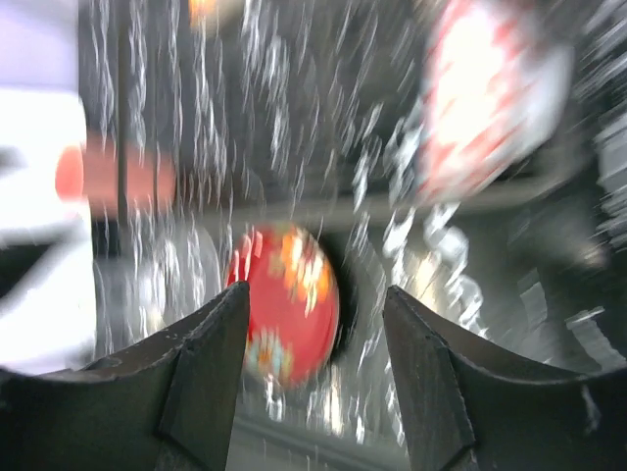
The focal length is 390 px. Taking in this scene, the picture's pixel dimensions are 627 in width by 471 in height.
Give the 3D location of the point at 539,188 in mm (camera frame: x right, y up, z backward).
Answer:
(151, 35, -259)

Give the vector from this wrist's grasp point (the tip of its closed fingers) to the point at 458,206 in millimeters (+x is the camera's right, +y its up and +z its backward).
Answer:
(109, 45, -143)

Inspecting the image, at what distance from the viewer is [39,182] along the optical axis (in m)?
0.62

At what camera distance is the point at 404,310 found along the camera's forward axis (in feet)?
0.36

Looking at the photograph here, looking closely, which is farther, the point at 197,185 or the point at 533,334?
the point at 197,185

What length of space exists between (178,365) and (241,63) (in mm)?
430

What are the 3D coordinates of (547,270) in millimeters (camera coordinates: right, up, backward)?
(155, -21, -257)

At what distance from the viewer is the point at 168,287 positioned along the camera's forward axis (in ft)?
1.75

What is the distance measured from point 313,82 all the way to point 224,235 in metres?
0.20

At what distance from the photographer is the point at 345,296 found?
1.168ft

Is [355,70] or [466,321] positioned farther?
[355,70]

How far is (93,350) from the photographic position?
2.257ft

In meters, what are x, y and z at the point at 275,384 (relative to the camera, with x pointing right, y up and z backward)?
(-0.045, -0.155, -0.413)

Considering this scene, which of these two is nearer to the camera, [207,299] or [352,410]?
[352,410]

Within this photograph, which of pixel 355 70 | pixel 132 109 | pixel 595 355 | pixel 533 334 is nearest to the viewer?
pixel 595 355

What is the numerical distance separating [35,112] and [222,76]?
0.39 m

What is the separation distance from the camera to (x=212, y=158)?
47.1 centimetres

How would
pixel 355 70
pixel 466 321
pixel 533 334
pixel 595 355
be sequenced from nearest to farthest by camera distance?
1. pixel 595 355
2. pixel 533 334
3. pixel 466 321
4. pixel 355 70

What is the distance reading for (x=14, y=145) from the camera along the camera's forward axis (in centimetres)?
60.9

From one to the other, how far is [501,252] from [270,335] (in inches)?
9.49

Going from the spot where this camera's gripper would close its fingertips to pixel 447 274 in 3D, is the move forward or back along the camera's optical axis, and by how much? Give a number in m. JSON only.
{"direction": "forward", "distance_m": 0.149}

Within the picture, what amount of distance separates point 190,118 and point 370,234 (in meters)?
0.30

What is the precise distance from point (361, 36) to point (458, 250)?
20.7 cm

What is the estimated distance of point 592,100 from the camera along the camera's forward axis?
9.46 inches

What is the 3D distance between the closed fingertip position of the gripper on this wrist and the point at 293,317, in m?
0.24

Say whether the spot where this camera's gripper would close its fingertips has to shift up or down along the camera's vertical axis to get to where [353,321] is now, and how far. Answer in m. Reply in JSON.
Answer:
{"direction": "down", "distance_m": 0.055}

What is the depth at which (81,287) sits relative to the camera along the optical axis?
62.5cm
